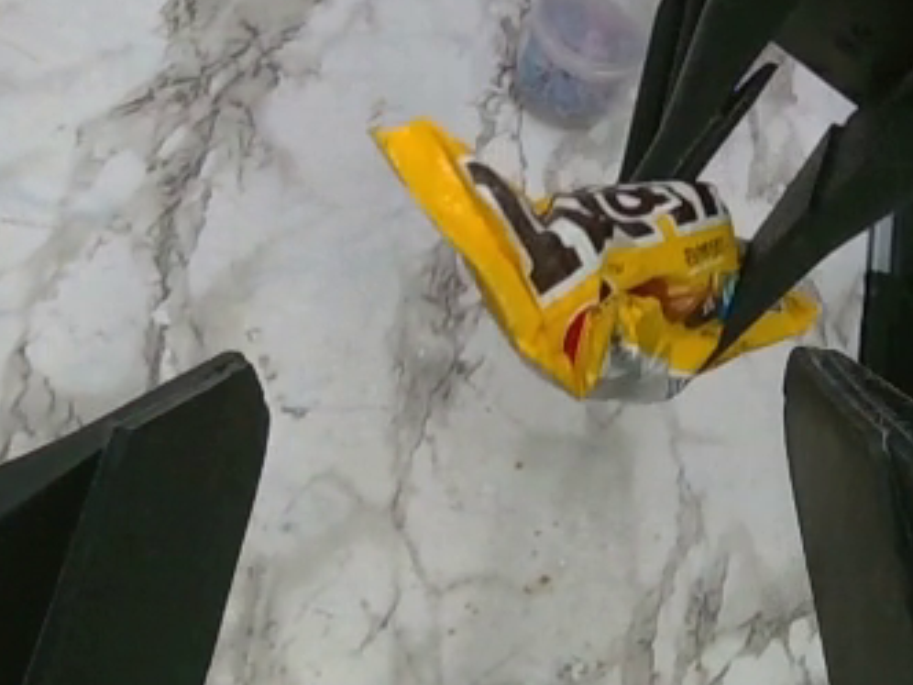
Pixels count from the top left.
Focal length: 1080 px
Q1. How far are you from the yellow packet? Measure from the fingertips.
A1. 1.1 inches

